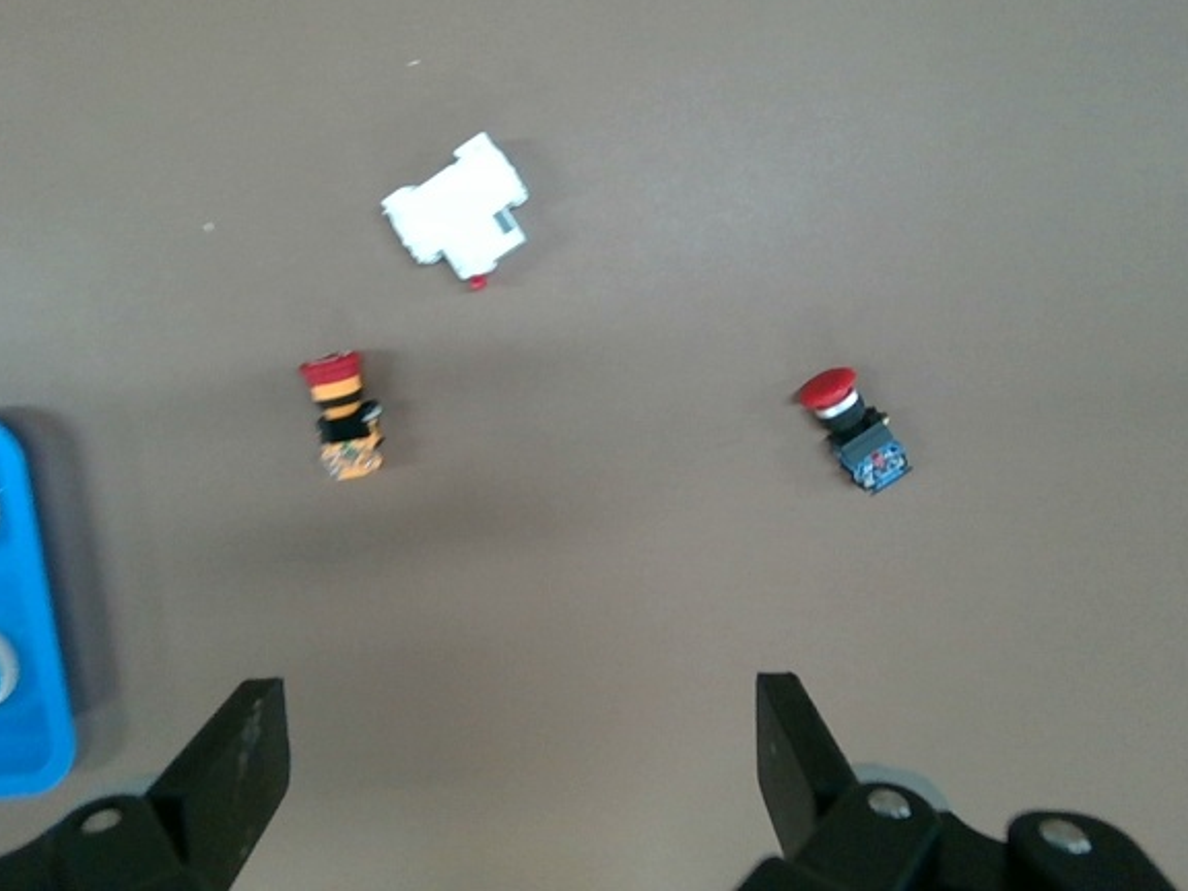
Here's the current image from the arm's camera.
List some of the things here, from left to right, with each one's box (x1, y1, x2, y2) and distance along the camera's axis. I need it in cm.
1. small bottle with red cap: [299, 351, 384, 481], 50.0 cm
2. white toy: [382, 132, 528, 289], 47.4 cm
3. small bottle with red cap: [798, 367, 912, 493], 50.4 cm

